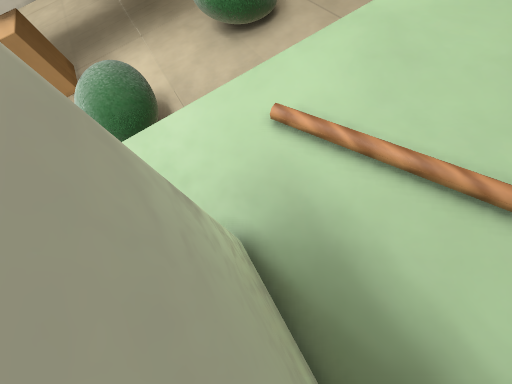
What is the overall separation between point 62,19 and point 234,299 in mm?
4746

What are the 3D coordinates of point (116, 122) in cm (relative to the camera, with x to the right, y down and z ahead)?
(-91.3, -45.5, 135.8)

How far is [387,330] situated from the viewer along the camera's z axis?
275 millimetres

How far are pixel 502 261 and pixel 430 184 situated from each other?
132mm

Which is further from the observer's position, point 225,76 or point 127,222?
point 225,76

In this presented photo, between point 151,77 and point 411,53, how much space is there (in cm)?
218.5

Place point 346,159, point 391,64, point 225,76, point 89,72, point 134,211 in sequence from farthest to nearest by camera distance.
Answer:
point 225,76 → point 89,72 → point 391,64 → point 346,159 → point 134,211

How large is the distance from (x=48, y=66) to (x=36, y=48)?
0.138 meters

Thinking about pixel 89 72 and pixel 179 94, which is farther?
pixel 179 94

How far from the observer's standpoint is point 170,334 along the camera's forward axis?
65 mm

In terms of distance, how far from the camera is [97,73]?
4.452 feet

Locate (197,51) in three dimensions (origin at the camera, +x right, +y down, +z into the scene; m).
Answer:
(-0.574, -1.378, 2.035)

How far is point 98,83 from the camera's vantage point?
4.369 ft

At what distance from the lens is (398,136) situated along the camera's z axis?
0.390 m

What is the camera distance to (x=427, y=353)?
10.20 inches

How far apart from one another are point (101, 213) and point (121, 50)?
311.0 centimetres

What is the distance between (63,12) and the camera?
3109mm

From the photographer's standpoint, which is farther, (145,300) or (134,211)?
(134,211)

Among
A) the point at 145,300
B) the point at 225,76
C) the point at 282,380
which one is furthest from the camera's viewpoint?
the point at 225,76

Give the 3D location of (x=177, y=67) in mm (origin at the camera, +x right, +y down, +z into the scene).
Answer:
(-750, -1190, 1984)

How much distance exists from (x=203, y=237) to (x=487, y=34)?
72.6 centimetres

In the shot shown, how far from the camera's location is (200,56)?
1.990 meters

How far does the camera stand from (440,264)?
0.295 m
